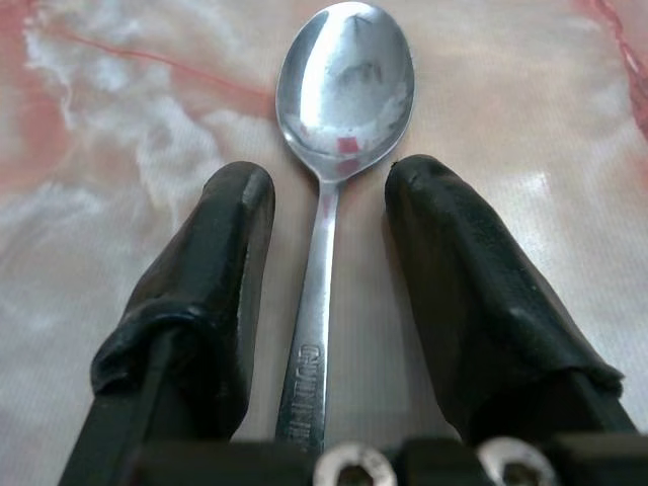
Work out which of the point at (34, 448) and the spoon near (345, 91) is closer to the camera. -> point at (34, 448)
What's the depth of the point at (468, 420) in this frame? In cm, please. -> 6.8
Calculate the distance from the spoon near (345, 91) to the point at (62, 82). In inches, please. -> 4.1
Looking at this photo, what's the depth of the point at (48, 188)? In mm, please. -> 122
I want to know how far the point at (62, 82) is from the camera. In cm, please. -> 14.8
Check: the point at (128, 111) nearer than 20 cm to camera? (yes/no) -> Yes.
